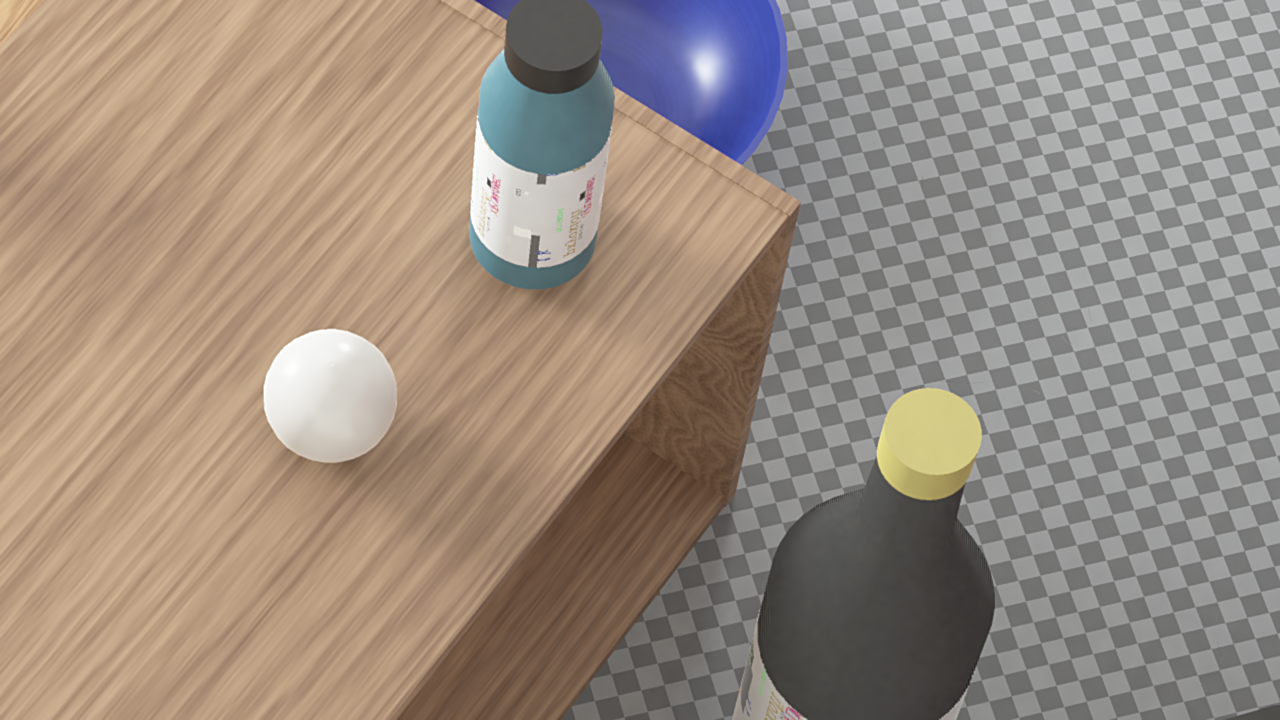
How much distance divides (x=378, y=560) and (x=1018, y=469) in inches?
14.56

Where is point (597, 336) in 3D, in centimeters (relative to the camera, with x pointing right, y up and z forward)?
(-1.4, 0.8, 124.3)

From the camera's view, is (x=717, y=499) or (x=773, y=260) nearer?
(x=773, y=260)

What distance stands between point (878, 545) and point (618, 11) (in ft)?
1.432

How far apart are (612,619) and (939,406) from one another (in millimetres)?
311

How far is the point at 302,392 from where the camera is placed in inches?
46.45

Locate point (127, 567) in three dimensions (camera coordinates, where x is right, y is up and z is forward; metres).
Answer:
(-0.163, -0.066, 1.189)

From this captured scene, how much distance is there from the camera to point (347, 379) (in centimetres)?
118.0

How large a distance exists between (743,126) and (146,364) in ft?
1.209

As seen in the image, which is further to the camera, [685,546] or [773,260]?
[685,546]

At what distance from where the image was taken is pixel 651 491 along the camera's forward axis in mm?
1457

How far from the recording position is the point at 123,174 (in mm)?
1259

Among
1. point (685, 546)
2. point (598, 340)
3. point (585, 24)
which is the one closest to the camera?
point (585, 24)

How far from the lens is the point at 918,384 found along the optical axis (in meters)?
1.498

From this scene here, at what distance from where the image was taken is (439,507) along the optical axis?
3.962ft

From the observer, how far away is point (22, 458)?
47.42 inches

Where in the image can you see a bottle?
[542,146]

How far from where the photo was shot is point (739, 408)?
139.6 centimetres
